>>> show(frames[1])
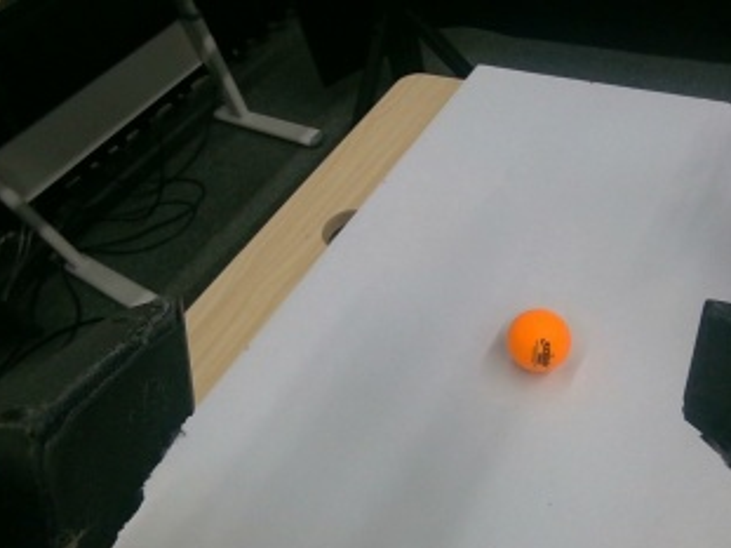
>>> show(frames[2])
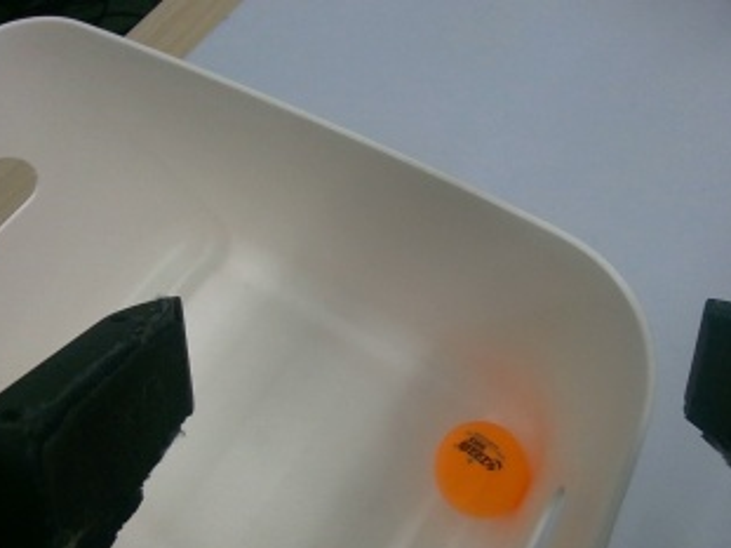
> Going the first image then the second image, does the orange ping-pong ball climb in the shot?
no
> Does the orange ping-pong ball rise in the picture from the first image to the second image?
no
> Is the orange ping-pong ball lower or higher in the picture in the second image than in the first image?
lower
